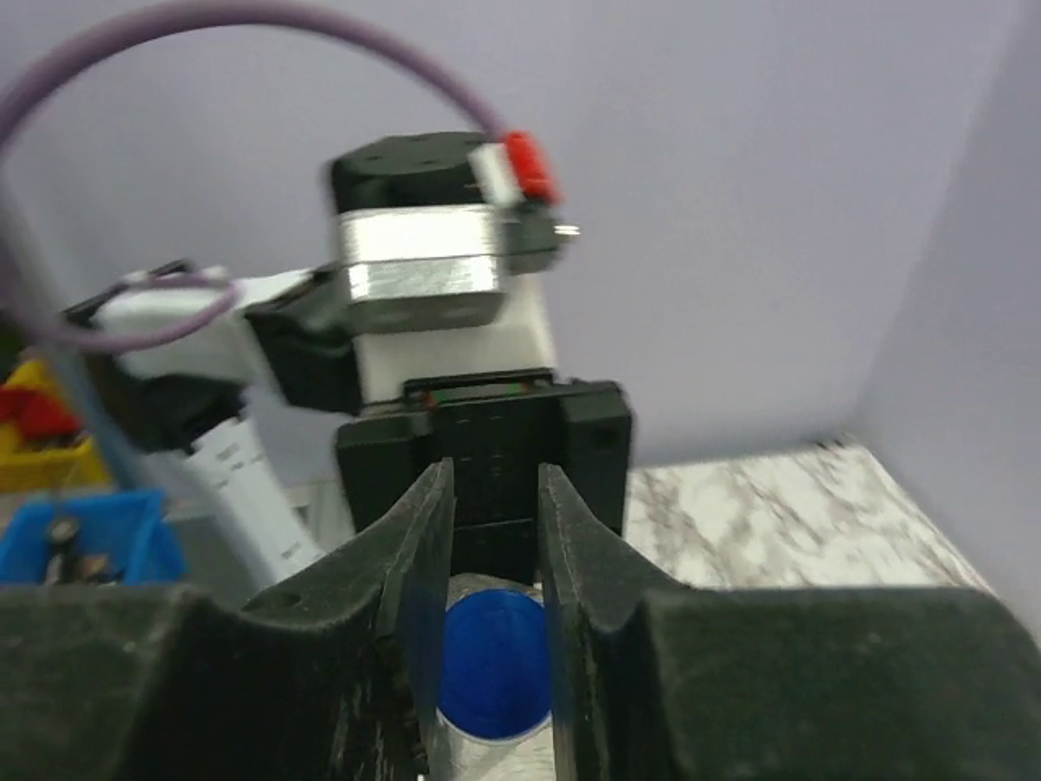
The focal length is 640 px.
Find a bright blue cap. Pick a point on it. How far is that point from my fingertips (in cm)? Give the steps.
Where the fingertips would meet: at (500, 479), depth ≈ 14.9 cm
Bright blue cap: at (496, 658), depth ≈ 13.3 cm
Ahead = object depth - fingertip depth = 13.3 - 14.9 = -1.6 cm
Right of the fingertips ≈ 0.0 cm
Down from the fingertips ≈ 3.6 cm
Distance = √(ahead² + right² + down²) = √((-1.6)² + 0.0² + 3.6²) = 3.9 cm
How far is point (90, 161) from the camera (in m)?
0.592
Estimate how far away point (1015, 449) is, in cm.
73.6
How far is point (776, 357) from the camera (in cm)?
89.8
